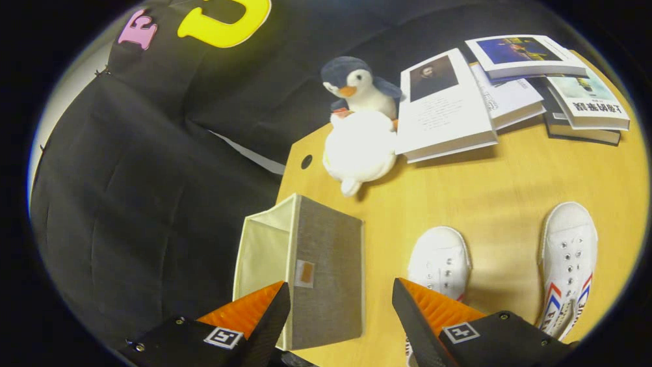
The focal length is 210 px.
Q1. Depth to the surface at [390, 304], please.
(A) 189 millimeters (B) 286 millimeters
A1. (B)

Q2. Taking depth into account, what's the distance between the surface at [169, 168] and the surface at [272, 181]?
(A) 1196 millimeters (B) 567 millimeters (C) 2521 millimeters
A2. (B)

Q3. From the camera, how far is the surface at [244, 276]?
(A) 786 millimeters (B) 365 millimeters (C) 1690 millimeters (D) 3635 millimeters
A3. (B)

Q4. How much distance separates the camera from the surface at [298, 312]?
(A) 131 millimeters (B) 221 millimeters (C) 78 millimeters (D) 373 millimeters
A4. (B)

